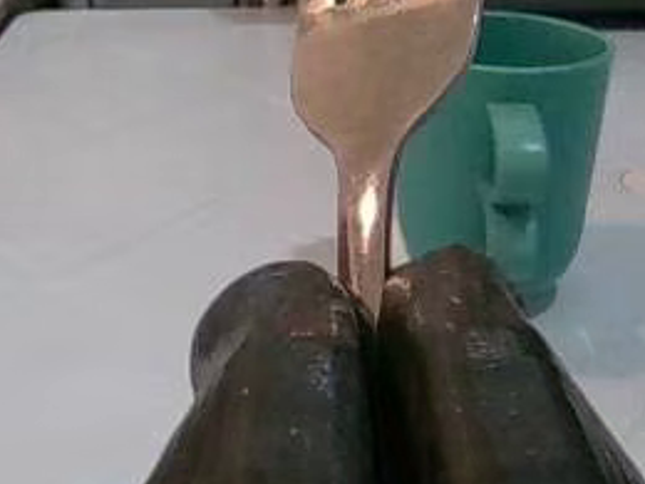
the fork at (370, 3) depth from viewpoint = 0.125 metres
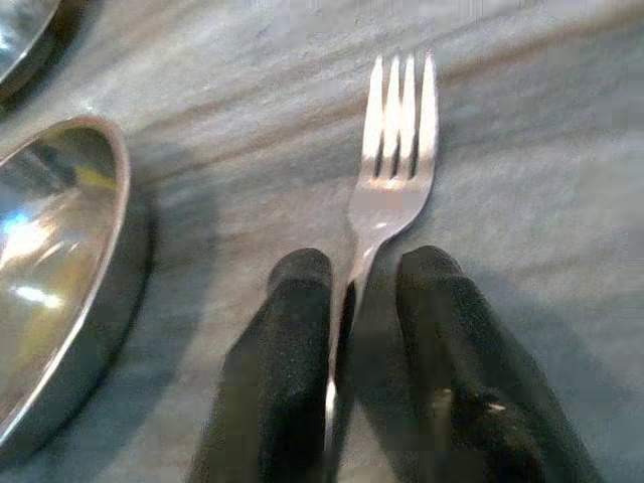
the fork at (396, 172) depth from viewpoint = 0.113 metres
